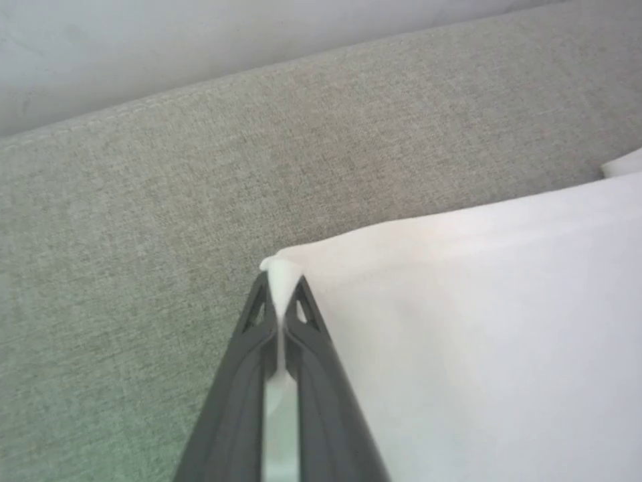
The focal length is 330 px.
[request] Please compare point 551,154 and point 58,326 and say which is nearer to the camera. Return JSON.
[reply] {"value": "point 58,326"}
[request] Please compare point 63,17 and point 53,369 and say which is nearer to the camera. Return JSON.
[reply] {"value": "point 53,369"}
[request] What's the z-distance of point 240,136 from the camera? Report lengths in inches. Return JSON.
[reply] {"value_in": 5.3}
[request] what depth is point 519,428 at
Report lengths in inches. Return JSON.
[reply] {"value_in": 4.6}
[request] Measure the straight-line distance from point 58,326 to point 533,290. Report lengths in inches. Return JSON.
[reply] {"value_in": 6.8}
[request] What's the straight distance from point 551,154 over to point 519,428? Report lengths in inches. Return JSON.
[reply] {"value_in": 4.9}
[request] If I'm looking through this camera, how far away is point 533,290? Report lengths in inches. Return JSON.
[reply] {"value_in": 5.3}
